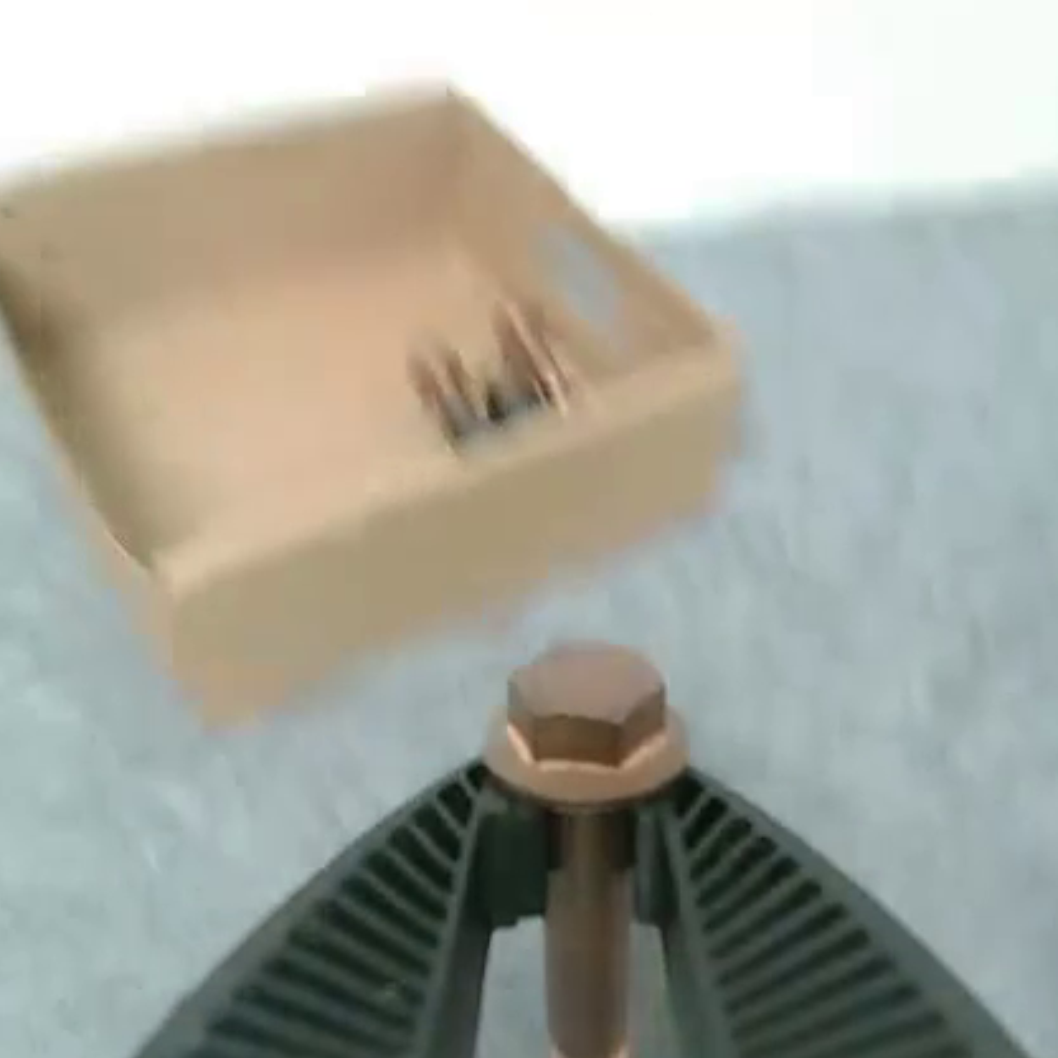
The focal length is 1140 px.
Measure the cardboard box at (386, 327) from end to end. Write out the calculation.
Real size: about 20.2 cm
Edges: (67, 470), (602, 231)
Apparent size = sqrt((602 - 67)^2 + (470 - 231)^2) = 586 px
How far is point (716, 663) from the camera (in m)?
0.37
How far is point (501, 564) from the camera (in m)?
0.36
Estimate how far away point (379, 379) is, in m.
0.44
